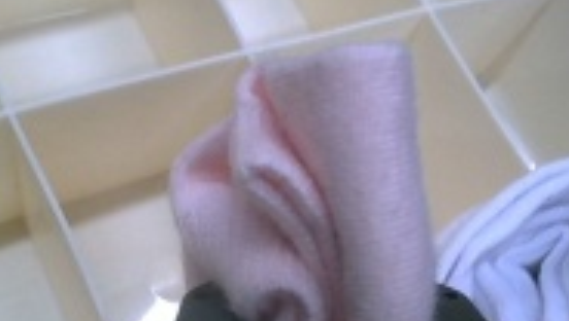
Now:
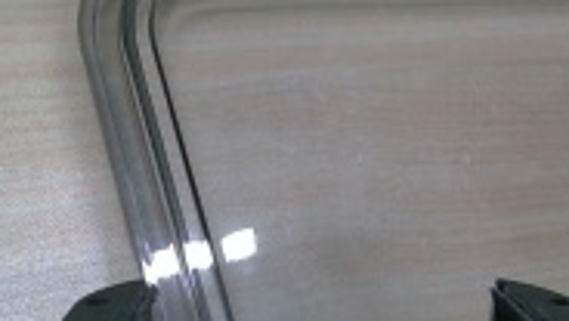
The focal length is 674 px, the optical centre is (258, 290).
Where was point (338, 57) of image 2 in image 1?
out of view
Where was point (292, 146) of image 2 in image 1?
out of view
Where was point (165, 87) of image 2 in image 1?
out of view
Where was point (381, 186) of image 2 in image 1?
out of view
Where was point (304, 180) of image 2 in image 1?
out of view
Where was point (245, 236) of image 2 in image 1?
out of view
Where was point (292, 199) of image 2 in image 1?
out of view
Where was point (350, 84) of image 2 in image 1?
out of view
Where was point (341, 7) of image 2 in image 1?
out of view
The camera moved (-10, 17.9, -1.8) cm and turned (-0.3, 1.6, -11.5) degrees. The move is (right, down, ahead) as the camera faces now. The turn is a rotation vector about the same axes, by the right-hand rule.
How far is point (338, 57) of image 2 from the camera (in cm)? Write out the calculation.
Match in image 1: out of view, so can't triangulate
Estimated depth ≈ 14.0 cm
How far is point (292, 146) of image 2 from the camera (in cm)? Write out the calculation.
Match in image 1: out of view, so can't triangulate
Estimated depth ≈ 13.0 cm
